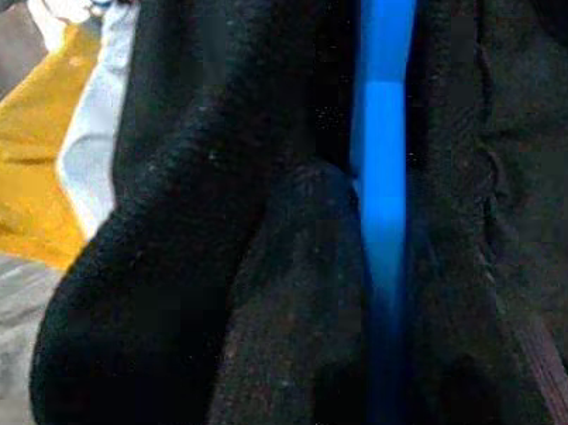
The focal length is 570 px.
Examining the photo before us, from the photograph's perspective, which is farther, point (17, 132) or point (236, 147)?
point (17, 132)

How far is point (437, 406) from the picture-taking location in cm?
6.0

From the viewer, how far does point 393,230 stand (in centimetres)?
7.5

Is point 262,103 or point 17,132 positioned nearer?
point 262,103

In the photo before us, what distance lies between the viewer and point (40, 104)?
551 mm

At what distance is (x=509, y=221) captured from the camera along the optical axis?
11.6cm

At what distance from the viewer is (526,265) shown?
11.6 cm

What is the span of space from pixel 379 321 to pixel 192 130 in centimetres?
3.5

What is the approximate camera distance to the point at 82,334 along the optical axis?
0.083m

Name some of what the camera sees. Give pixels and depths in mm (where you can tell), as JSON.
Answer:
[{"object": "blue hanger", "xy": [384, 118]}, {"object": "black garment", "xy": [217, 203], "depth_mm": 82}]

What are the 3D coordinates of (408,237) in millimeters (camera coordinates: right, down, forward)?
(16, 3, 75)

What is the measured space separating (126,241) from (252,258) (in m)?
0.019

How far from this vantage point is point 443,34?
0.287ft

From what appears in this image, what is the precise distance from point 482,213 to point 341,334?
6.5 cm

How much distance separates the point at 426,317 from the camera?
0.063m

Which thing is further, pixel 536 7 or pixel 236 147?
pixel 536 7

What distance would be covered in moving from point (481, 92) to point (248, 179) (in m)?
0.054

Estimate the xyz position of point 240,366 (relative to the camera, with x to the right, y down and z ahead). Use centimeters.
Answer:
(-0.4, 1.5, 5.9)
